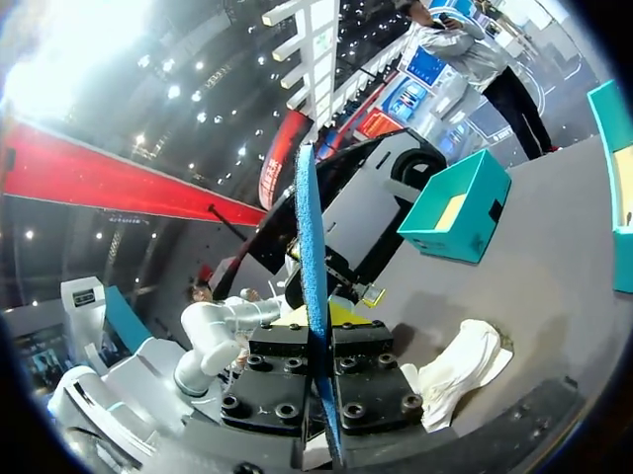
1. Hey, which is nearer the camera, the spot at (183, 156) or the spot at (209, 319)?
the spot at (209, 319)
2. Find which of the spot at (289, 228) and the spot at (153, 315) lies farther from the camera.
the spot at (153, 315)
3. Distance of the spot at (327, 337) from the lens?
0.09 metres
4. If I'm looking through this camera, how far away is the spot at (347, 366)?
0.07 metres
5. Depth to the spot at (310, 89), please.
5.88 metres
